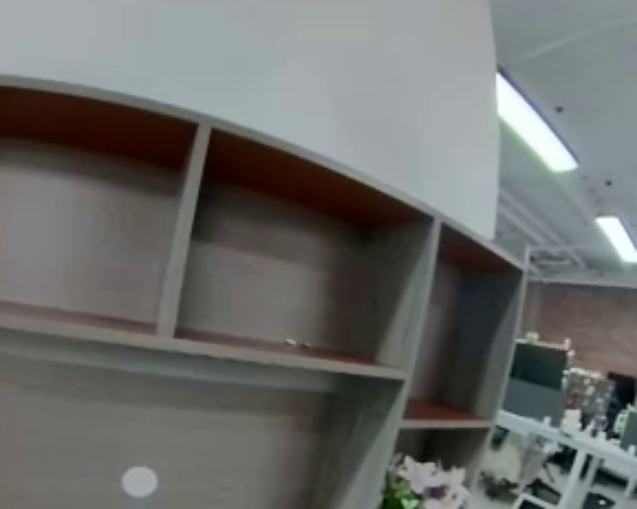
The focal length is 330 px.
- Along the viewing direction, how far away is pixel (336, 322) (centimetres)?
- 51.6 cm
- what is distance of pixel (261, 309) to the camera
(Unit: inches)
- 17.9 in
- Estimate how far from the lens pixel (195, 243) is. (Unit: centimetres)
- 41.3 cm
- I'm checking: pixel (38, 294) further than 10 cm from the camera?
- Yes
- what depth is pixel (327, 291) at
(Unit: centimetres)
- 51.2 cm
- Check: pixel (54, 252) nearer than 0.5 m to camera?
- Yes
